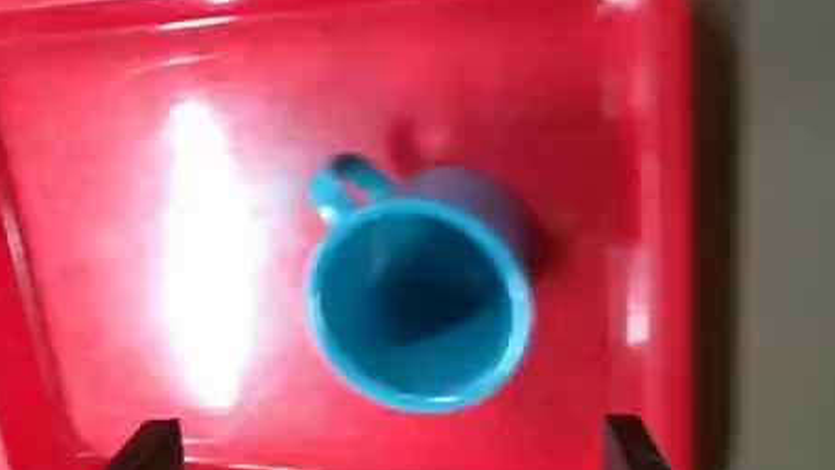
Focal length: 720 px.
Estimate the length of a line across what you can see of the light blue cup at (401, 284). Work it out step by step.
Physical size ≈ 7.5 cm
Edge pixels: (308, 281), (531, 289)
Size in the image = √((531 − 308)² + (289 − 281)²) = 223 px
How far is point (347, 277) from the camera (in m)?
0.261
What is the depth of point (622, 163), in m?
0.277
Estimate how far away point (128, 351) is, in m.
0.352
